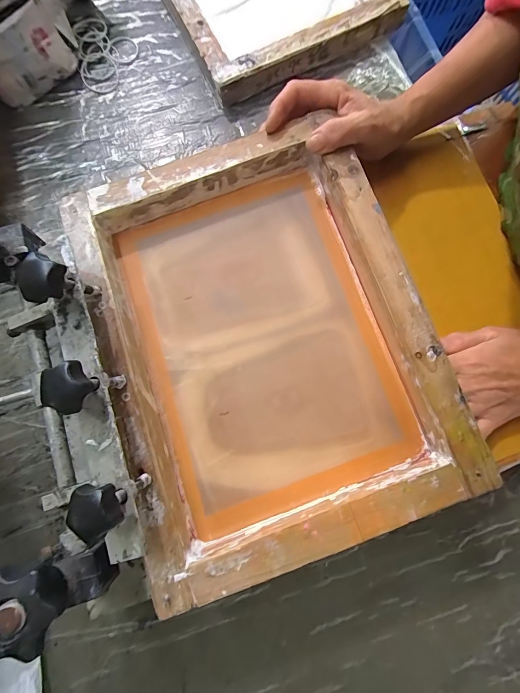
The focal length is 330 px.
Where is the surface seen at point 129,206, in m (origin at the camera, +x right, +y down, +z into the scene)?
(-0.119, -0.127, 0.295)

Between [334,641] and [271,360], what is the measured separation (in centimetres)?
27.4

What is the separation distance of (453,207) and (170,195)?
293mm

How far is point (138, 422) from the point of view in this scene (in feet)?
0.85

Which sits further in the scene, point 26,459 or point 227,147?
point 26,459

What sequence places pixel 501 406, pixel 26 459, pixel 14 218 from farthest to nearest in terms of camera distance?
pixel 14 218, pixel 26 459, pixel 501 406

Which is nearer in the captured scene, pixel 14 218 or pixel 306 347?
pixel 306 347

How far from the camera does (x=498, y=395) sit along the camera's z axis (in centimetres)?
28.5

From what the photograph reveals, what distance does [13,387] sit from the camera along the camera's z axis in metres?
0.35

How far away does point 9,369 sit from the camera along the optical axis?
14.10 inches

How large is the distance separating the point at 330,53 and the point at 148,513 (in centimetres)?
56.7

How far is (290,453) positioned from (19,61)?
1.740ft

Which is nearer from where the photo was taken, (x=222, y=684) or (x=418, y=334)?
(x=418, y=334)

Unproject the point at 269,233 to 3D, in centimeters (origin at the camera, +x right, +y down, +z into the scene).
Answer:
(0.9, -11.1, 32.0)

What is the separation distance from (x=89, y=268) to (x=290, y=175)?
0.690ft

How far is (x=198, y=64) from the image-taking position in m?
0.43

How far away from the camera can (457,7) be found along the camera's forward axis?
32.33 inches

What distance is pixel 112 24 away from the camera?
0.43 meters

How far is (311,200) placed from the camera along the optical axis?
0.32m

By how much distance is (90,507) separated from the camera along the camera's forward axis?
0.19 m

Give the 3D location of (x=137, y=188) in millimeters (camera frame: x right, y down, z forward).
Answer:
(-111, -144, 297)

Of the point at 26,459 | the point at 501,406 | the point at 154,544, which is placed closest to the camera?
the point at 154,544

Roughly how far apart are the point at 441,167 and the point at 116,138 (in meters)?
0.39
